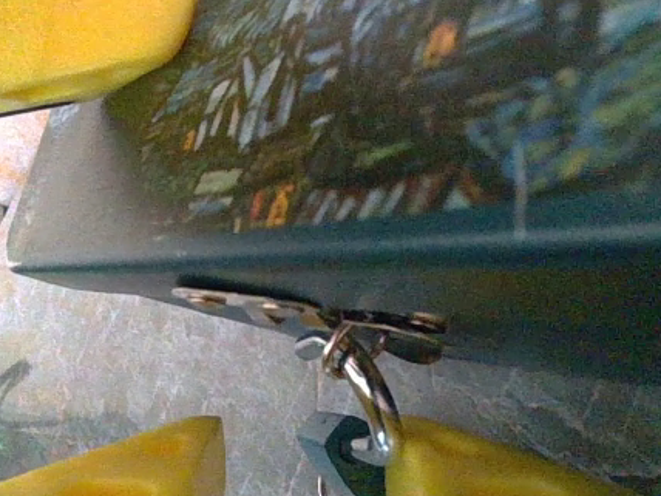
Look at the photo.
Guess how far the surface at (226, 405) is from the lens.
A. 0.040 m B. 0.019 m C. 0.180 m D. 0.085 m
C.
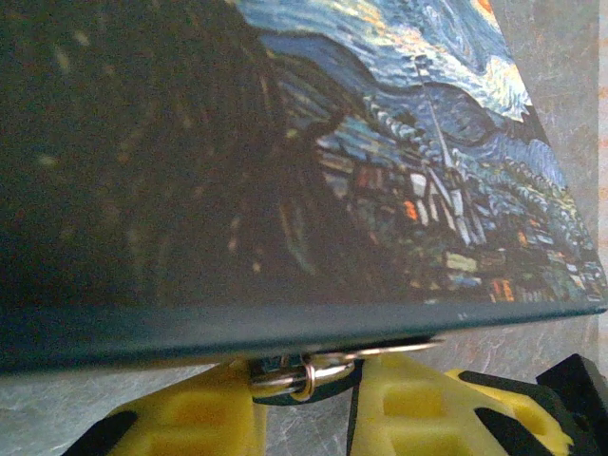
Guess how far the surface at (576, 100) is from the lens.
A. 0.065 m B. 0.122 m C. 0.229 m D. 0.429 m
D.
